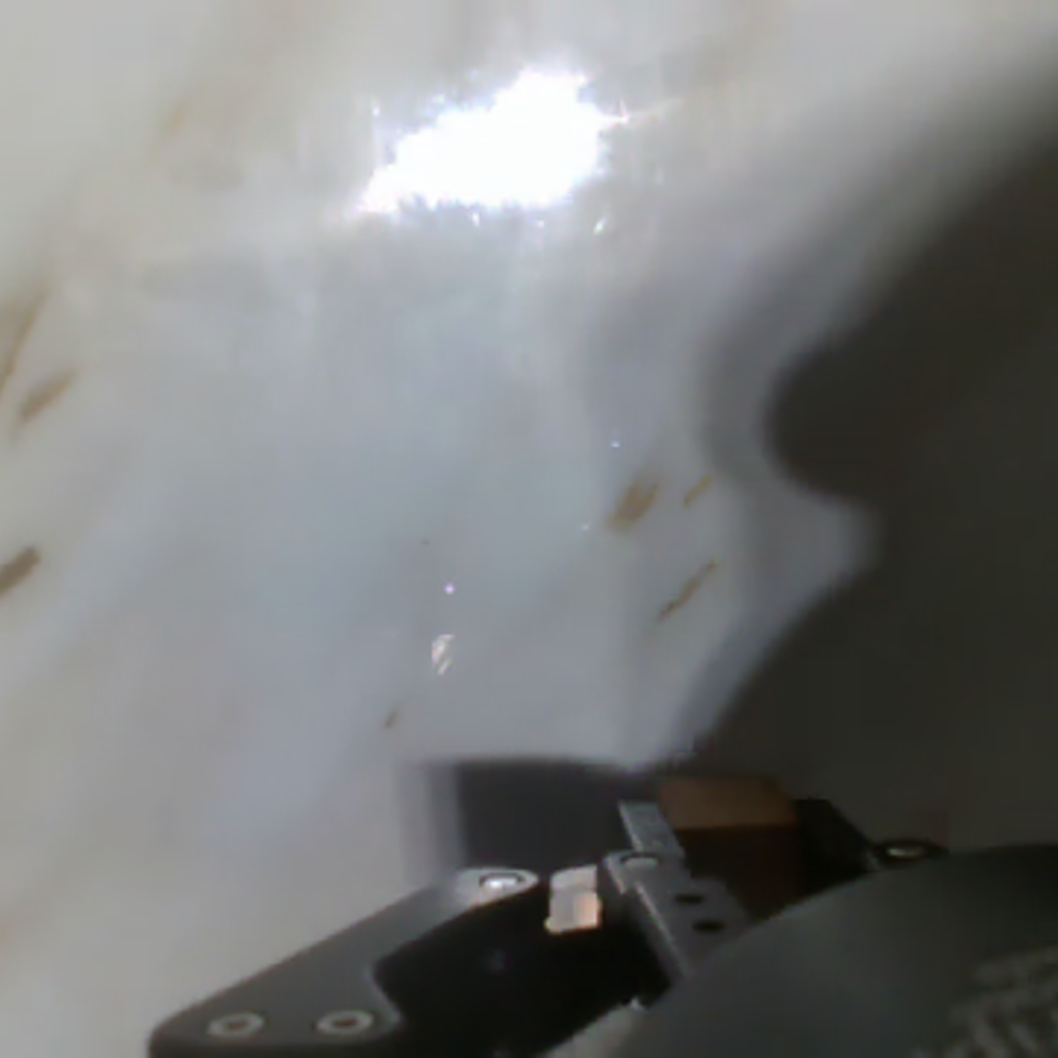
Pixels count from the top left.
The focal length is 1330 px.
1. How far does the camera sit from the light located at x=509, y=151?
20.7 cm
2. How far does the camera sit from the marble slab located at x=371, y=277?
21.2 cm
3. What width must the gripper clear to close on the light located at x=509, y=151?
1.6 cm
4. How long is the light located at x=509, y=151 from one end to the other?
3.6 cm
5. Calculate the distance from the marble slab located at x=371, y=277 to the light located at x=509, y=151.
2.9 cm
